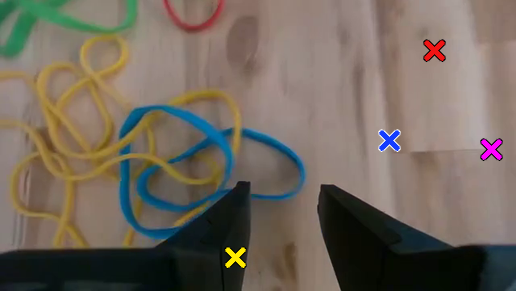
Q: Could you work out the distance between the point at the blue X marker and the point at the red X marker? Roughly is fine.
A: 5 cm
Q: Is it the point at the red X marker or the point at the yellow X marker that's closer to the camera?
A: the point at the yellow X marker
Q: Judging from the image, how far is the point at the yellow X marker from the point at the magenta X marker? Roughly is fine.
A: 12 cm
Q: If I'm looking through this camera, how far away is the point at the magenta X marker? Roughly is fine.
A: 11 cm
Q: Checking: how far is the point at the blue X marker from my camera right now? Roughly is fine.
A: 12 cm
